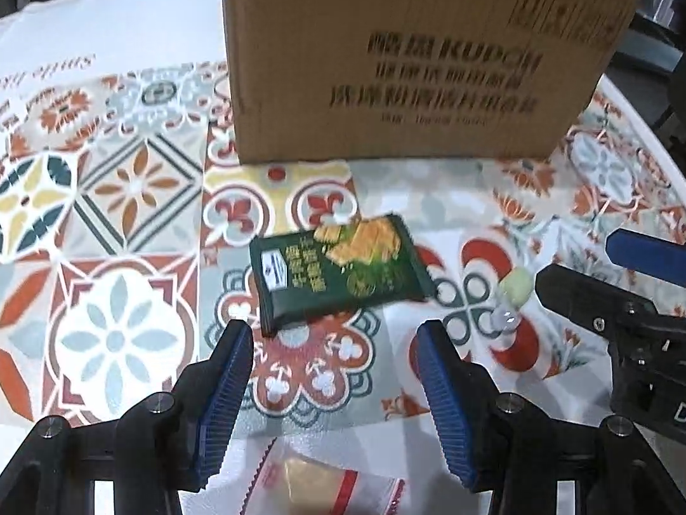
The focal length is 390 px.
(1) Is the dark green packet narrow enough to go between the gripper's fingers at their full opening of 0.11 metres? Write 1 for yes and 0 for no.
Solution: 1
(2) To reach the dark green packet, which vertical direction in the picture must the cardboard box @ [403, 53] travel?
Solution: Down
